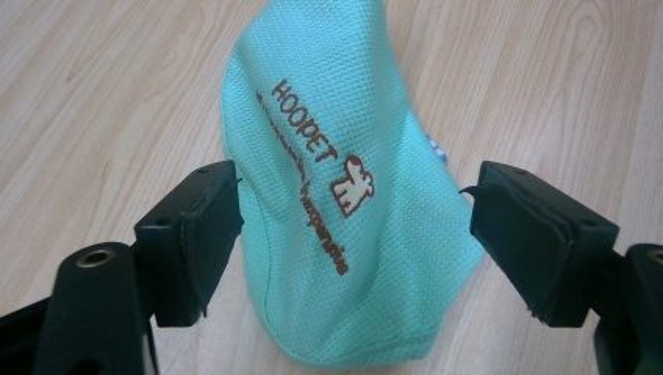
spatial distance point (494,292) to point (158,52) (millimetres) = 246
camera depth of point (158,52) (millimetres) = 224
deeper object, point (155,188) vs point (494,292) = point (155,188)
